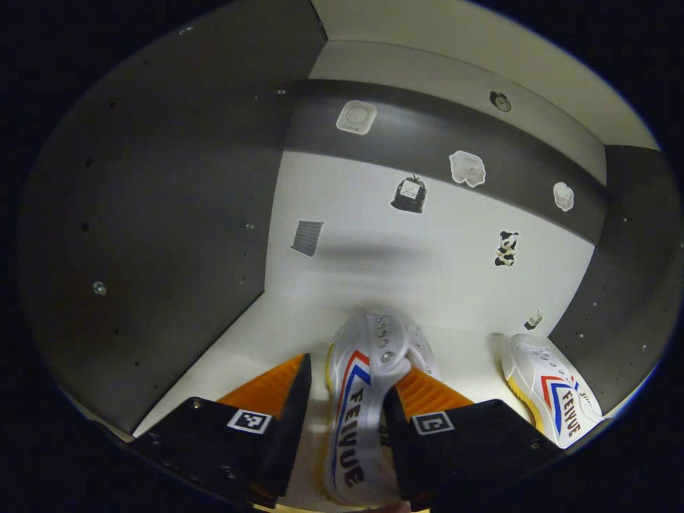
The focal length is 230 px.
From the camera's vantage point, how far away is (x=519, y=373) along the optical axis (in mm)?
159

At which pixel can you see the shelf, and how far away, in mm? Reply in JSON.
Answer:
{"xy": [226, 349], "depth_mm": 185}

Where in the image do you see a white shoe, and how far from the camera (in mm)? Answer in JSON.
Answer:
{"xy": [366, 399], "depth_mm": 95}

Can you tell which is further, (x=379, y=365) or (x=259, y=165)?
(x=259, y=165)

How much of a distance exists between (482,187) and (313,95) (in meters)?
0.23

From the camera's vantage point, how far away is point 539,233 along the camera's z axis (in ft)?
0.73

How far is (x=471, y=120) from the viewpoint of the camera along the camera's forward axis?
0.19 meters

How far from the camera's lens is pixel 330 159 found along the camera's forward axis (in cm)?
23.6

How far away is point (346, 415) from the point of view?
89mm

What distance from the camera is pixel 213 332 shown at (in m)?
0.19

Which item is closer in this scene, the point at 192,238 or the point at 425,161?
the point at 192,238

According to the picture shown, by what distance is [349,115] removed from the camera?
212 mm

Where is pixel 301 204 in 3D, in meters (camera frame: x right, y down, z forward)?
(-0.048, -0.069, 0.260)

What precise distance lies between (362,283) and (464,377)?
18.4cm

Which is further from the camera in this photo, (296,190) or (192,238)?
(296,190)

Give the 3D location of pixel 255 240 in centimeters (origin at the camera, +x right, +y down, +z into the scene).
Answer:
(-9.8, -2.1, 24.3)

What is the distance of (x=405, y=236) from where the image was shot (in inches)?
10.14

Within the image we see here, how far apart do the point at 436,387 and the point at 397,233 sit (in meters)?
0.20

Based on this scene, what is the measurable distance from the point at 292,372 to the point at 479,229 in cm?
25.8
